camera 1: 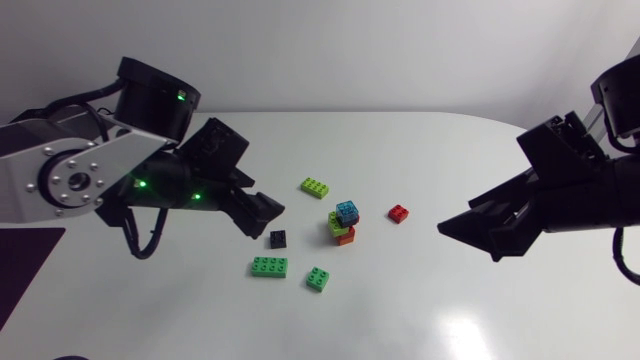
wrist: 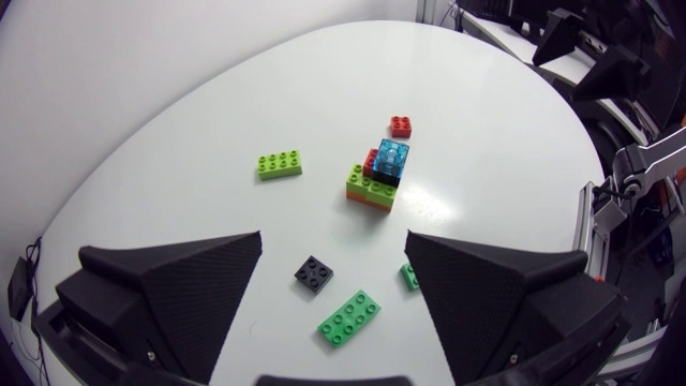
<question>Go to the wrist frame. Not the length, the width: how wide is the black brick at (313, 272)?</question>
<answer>0.032 metres.</answer>
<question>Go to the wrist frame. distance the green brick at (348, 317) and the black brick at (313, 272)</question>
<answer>0.063 metres.</answer>
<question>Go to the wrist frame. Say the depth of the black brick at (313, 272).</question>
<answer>0.252 metres.</answer>
